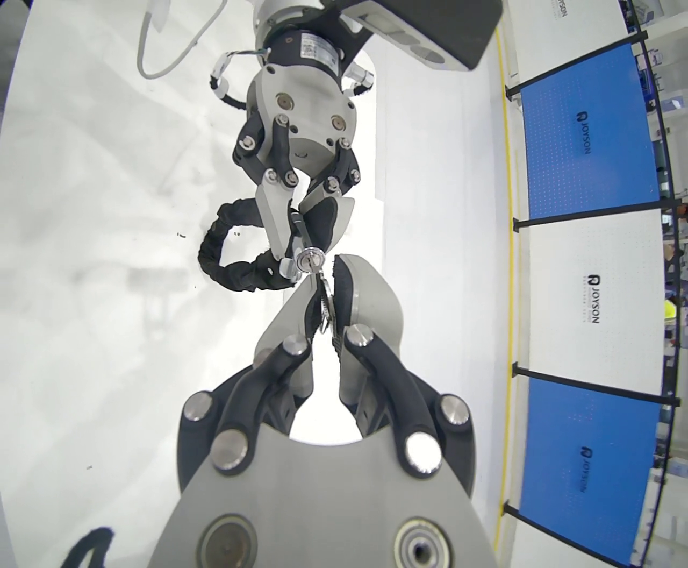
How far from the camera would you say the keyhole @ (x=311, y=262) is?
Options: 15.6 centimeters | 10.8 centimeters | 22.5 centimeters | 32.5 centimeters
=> 15.6 centimeters
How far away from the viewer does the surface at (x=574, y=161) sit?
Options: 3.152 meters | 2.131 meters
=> 2.131 meters
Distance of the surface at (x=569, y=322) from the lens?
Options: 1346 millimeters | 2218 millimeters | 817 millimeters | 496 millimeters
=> 2218 millimeters
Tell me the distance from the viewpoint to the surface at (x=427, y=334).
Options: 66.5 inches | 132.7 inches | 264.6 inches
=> 66.5 inches
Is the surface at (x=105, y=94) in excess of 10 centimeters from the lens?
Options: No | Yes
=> Yes
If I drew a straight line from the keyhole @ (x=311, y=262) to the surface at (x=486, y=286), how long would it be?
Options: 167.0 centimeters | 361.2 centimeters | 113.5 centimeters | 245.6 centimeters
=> 245.6 centimeters
